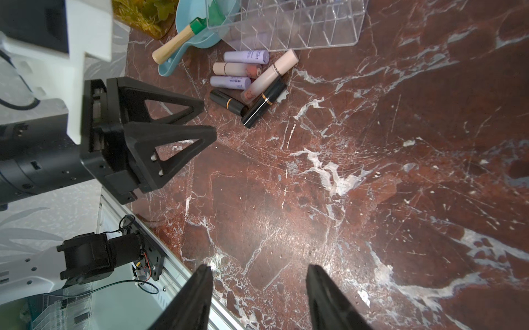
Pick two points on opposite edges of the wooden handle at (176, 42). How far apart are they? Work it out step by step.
Actual span ≈ 8.7 cm
Opposite edges: (154, 60), (192, 31)
Apparent span = √((192 - 154)² + (60 - 31)²) = 48 px
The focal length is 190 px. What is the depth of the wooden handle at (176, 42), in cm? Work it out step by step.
Distance from the camera = focal length × actual span / apparent span = 190 × 8.7 / 48 = 34.4 cm
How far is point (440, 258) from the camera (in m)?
0.171
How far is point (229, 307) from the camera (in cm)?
31.5
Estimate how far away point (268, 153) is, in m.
0.276
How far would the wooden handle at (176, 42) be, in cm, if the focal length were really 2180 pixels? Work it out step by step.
Distance from the camera = focal length × actual span / apparent span = 2180 × 8.7 / 48 = 395.1 cm
